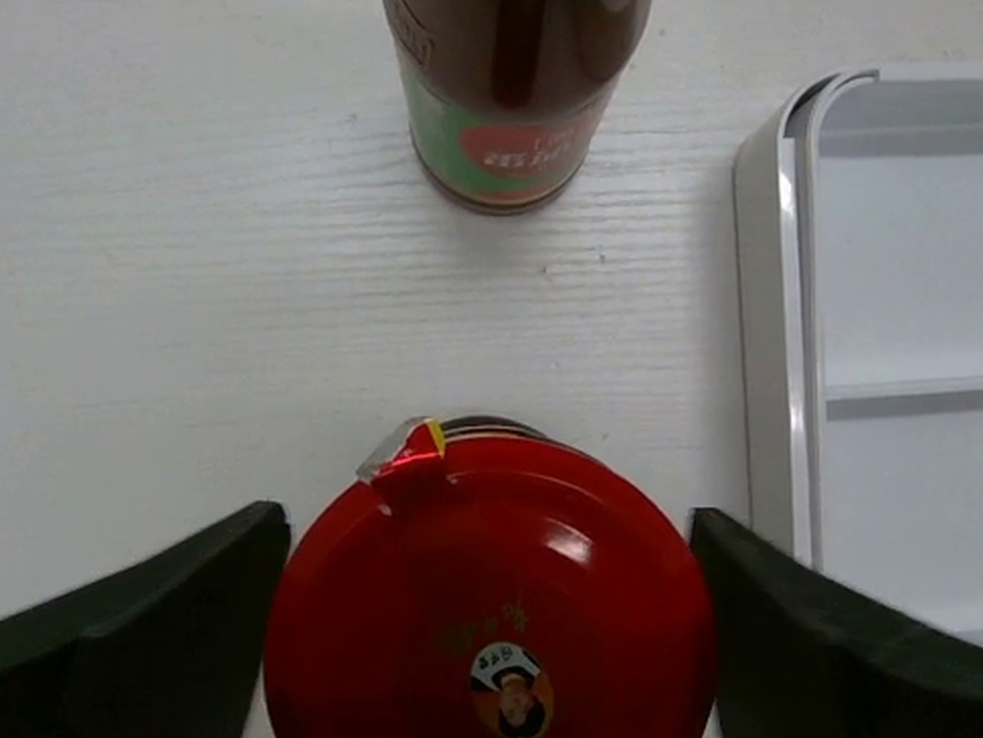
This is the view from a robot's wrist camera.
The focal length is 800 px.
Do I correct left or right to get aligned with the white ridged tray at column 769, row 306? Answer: Right, I think.
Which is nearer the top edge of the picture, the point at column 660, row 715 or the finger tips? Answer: The finger tips are closer to the top edge than the point at column 660, row 715.
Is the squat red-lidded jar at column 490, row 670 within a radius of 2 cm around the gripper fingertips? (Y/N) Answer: N
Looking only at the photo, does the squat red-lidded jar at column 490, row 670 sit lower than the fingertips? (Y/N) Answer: Y.
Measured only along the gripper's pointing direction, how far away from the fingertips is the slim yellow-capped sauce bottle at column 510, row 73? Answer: Roughly 2.4 in.
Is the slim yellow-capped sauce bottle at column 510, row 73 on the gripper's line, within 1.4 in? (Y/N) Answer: N
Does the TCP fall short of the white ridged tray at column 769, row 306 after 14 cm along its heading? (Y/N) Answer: N
